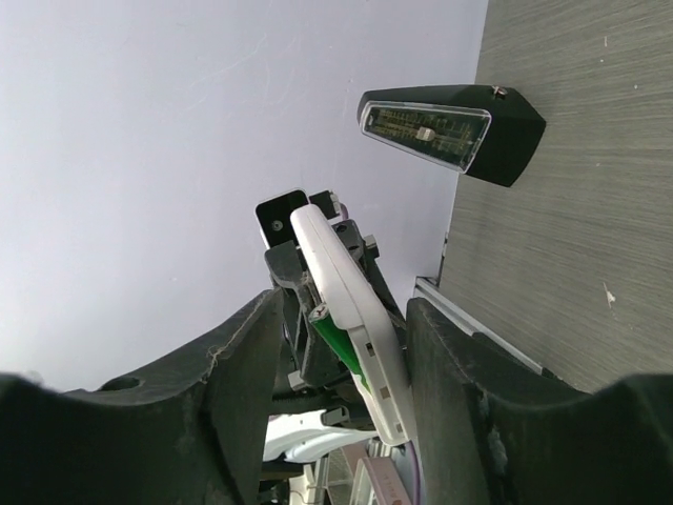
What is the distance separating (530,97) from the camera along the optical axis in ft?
1.746

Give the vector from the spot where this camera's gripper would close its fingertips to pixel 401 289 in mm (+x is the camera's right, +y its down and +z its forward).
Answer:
(113, 49, 652)

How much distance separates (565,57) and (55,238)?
0.700 metres

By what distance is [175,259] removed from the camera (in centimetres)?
70.3

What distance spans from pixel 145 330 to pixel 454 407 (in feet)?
2.365

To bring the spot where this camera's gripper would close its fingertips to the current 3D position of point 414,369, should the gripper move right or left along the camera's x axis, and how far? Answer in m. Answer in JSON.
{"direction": "right", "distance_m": 0.020}

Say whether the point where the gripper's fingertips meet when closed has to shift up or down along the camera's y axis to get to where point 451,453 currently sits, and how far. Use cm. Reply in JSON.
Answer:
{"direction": "down", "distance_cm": 2.0}

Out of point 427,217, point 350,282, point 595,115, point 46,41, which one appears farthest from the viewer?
point 427,217

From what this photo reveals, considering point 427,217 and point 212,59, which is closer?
point 212,59

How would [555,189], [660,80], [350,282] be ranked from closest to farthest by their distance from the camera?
[350,282] < [660,80] < [555,189]

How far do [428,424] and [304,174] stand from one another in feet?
2.070

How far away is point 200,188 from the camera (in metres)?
0.685

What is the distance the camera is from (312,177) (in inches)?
28.20

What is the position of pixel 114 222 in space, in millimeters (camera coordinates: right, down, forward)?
(-323, -44, 671)

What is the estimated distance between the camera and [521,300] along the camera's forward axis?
0.527 meters

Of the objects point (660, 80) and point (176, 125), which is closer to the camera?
point (660, 80)

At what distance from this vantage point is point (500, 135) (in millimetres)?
507

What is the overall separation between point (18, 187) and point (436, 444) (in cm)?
71.6

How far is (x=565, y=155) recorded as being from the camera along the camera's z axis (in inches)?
18.57

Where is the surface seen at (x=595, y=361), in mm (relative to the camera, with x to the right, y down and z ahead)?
(242, 102, 413)

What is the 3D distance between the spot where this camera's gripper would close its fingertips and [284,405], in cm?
25.3

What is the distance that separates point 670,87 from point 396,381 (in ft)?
1.250

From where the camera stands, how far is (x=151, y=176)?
2.186ft

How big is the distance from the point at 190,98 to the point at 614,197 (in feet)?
1.802

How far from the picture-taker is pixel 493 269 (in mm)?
584

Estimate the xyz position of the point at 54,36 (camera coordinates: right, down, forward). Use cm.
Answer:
(-36.5, -28.0, 59.7)

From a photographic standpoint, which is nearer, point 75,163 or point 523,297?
point 523,297
